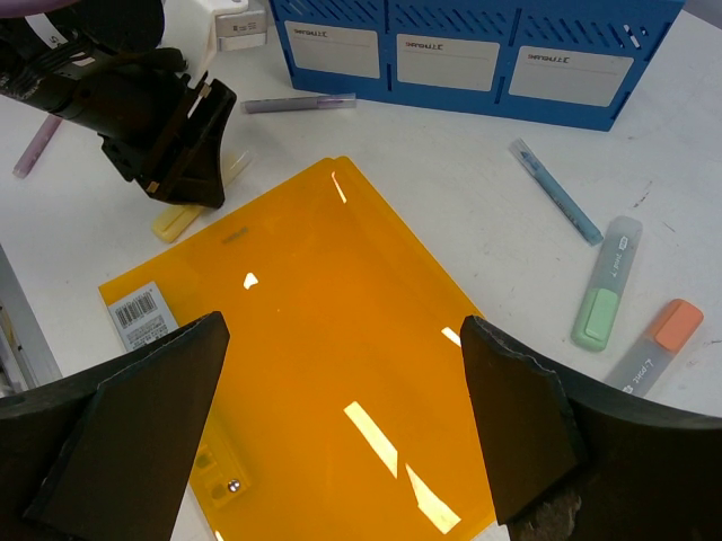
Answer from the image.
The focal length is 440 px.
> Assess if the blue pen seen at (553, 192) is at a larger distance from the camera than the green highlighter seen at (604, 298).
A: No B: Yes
B: Yes
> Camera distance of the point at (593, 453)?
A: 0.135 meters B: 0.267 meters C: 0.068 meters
C: 0.068 meters
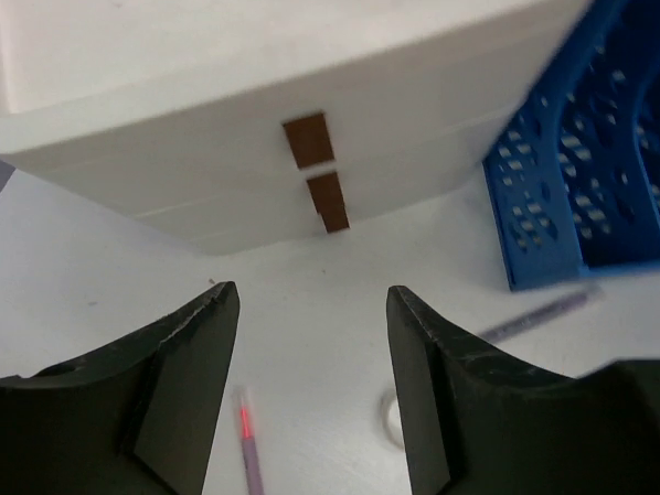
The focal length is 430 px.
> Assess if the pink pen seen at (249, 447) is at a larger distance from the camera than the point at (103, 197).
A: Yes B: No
A: Yes
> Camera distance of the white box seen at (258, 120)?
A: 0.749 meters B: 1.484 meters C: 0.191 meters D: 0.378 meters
C: 0.191 meters
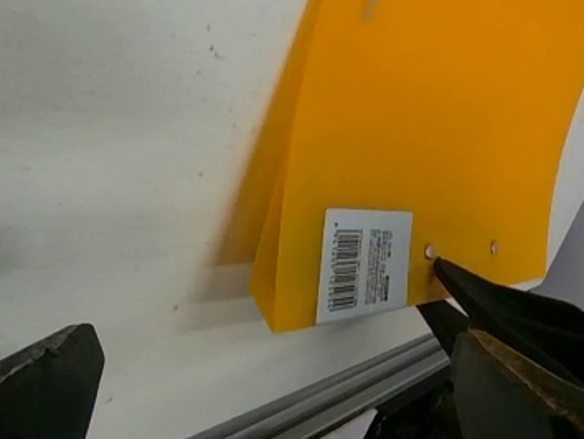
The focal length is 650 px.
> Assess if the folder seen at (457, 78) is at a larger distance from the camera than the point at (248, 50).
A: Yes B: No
A: Yes
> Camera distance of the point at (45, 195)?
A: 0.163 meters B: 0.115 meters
A: 0.163 meters
